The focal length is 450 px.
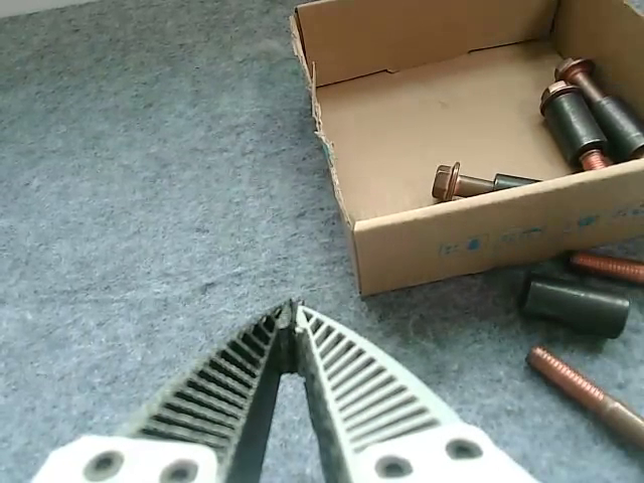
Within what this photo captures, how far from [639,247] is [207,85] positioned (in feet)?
0.864

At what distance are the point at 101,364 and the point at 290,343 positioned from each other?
0.122 metres

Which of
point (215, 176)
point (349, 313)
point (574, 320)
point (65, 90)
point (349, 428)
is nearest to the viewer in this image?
point (349, 428)

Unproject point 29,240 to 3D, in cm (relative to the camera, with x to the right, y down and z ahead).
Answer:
(-16.1, 0.0, 25.0)

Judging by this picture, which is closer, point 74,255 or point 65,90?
point 74,255

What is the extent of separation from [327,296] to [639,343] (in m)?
0.122

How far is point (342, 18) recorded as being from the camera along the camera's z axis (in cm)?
24.7

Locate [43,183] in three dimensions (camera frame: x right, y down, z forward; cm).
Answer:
(-16.8, -3.5, 27.5)

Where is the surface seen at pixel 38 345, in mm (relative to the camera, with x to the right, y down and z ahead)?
(-132, 49, 212)

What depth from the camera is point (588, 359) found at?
171 mm

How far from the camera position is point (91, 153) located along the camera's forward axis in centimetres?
28.5

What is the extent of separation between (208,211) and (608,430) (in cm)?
19.8

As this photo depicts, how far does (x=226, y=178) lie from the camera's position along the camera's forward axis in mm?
254

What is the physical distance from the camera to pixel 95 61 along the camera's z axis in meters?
0.345

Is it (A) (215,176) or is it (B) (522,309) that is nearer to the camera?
(B) (522,309)

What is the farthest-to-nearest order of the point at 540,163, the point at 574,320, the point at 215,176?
the point at 215,176 > the point at 540,163 > the point at 574,320

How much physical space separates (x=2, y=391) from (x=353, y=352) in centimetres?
18.1

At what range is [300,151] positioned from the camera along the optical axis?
0.258 metres

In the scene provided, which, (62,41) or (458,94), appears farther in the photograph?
(62,41)

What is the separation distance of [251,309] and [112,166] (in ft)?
0.458

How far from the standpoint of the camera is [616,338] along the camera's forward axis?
0.548ft

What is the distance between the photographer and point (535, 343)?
177mm

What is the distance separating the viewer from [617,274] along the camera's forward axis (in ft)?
0.595
